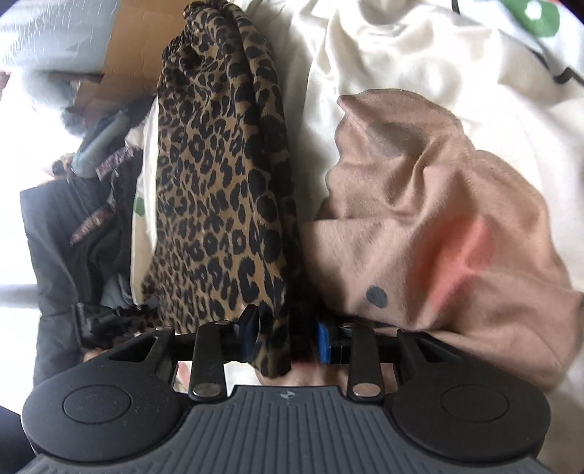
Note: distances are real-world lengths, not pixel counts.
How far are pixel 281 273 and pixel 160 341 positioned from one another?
0.214ft

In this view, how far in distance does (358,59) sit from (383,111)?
3.8 cm

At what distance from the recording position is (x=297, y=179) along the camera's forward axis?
0.475 ft

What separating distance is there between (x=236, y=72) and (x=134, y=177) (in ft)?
1.751

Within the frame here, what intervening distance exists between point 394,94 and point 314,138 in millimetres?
51

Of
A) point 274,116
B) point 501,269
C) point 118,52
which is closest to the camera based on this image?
point 501,269

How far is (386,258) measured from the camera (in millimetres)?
97

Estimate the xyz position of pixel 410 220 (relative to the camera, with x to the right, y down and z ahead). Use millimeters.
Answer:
(46, -10, 94)

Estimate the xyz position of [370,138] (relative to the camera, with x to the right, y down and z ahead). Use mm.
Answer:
(37, -48, 111)

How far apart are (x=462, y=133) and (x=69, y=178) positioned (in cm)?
104.3

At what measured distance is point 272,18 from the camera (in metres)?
0.175

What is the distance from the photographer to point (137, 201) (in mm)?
533

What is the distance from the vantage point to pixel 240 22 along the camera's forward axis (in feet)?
0.503

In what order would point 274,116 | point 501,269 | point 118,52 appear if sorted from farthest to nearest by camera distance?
point 118,52 > point 274,116 > point 501,269

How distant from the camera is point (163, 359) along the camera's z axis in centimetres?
7.0

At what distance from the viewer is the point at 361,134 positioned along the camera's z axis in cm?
11.5

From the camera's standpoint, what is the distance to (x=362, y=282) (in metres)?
0.107

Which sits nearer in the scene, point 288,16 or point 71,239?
point 288,16

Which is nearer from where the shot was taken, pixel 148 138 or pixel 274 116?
pixel 274 116

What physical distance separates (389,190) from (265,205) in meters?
0.058

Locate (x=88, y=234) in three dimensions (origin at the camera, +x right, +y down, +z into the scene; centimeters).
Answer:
(-59.3, -3.5, 64.7)

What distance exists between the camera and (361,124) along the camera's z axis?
11.3 centimetres

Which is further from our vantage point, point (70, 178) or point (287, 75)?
point (70, 178)
